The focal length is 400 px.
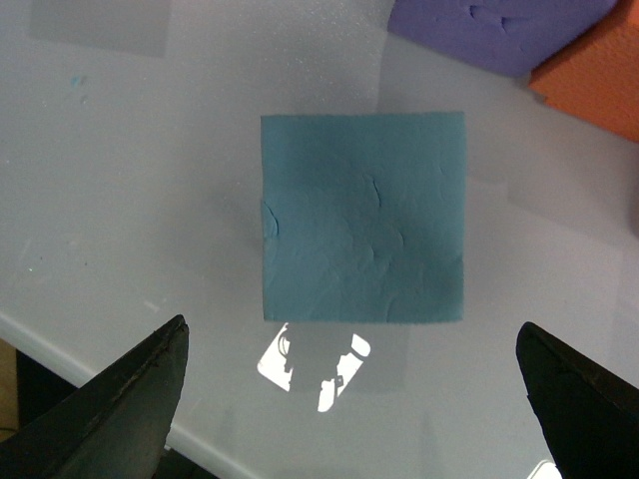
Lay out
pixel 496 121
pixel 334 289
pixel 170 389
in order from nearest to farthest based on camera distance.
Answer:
pixel 170 389
pixel 334 289
pixel 496 121

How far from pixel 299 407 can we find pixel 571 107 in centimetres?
16.8

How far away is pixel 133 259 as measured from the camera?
0.574 ft

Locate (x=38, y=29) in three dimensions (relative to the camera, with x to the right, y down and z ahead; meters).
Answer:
(-0.120, -0.091, 0.168)

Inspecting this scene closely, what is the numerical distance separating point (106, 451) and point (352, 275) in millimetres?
69

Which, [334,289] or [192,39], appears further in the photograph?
[192,39]

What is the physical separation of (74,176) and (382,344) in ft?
0.506

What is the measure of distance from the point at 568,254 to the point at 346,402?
11.7 centimetres

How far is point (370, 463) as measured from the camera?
0.178m

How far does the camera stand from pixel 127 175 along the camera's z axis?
0.566ft

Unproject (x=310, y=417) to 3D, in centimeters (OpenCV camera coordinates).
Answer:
(-0.4, 7.8, 17.8)

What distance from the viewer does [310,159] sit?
0.110 metres

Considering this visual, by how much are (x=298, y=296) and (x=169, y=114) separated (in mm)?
110

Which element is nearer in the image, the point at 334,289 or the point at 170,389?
the point at 170,389

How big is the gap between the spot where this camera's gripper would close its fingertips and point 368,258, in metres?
0.022

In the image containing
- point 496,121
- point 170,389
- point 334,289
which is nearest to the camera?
point 170,389

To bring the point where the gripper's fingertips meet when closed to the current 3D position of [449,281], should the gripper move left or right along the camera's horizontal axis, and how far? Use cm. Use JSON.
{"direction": "right", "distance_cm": 2.8}

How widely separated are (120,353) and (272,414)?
74mm

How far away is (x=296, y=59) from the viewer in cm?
16.8

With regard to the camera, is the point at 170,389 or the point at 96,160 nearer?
the point at 170,389

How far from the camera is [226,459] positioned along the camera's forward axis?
0.587ft

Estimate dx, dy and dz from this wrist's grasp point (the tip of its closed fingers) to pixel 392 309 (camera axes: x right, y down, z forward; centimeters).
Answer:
(1.3, -0.4, 1.2)

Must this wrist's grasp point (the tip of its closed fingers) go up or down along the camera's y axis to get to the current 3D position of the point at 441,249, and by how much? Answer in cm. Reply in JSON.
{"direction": "up", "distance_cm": 2.1}

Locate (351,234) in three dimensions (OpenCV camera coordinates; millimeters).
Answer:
(9, -3, 111)

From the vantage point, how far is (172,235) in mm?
174

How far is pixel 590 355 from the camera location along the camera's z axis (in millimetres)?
174

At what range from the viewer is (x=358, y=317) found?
0.112 metres
